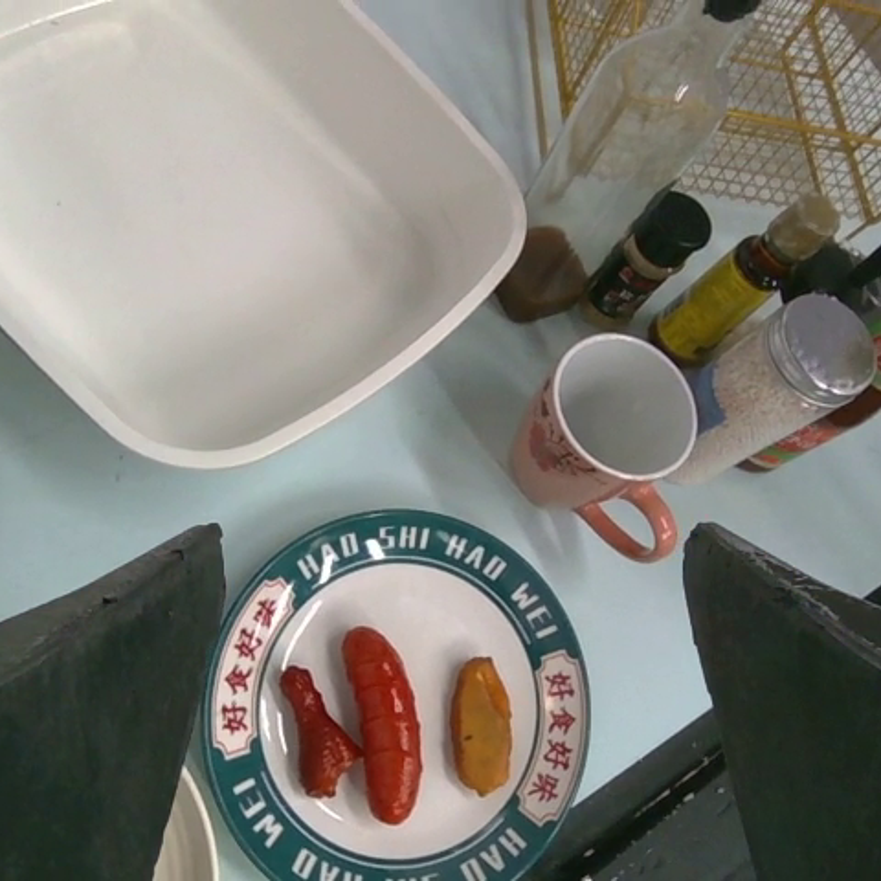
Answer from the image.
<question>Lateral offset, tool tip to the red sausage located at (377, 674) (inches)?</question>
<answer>1.6 to the left</answer>
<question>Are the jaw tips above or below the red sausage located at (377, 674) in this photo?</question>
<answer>above</answer>
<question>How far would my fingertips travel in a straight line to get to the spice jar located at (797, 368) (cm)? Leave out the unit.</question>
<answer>29.9</answer>
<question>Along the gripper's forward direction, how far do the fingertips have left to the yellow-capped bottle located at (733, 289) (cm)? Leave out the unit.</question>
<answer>29.4</answer>
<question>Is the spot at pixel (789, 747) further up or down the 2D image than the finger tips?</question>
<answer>down</answer>
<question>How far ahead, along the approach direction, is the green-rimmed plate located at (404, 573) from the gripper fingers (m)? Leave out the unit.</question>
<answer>0.144</answer>
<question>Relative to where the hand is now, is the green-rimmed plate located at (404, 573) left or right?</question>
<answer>left</answer>
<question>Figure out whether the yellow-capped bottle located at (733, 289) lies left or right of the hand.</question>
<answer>right</answer>
